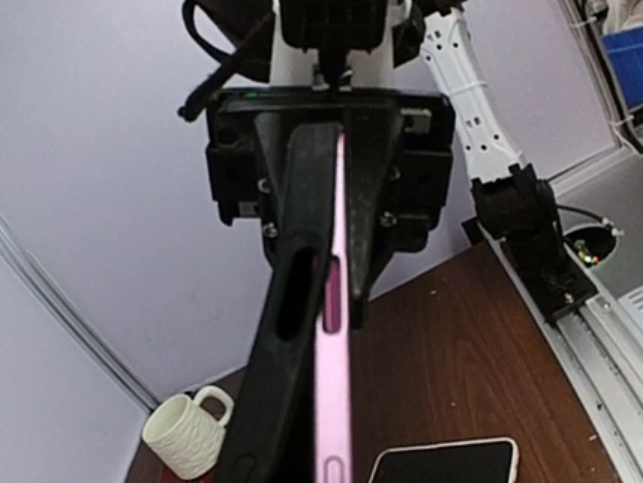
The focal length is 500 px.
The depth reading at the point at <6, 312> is 779 millimeters.
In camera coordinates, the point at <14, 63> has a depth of 716 millimeters.
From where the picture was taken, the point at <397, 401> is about 561 millimeters away.
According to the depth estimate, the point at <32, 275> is 857 millimeters from the camera.
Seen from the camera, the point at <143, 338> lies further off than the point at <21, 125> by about 164 millimeters.
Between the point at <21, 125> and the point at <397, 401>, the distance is 753 millimeters.
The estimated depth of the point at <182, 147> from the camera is 771 millimeters.
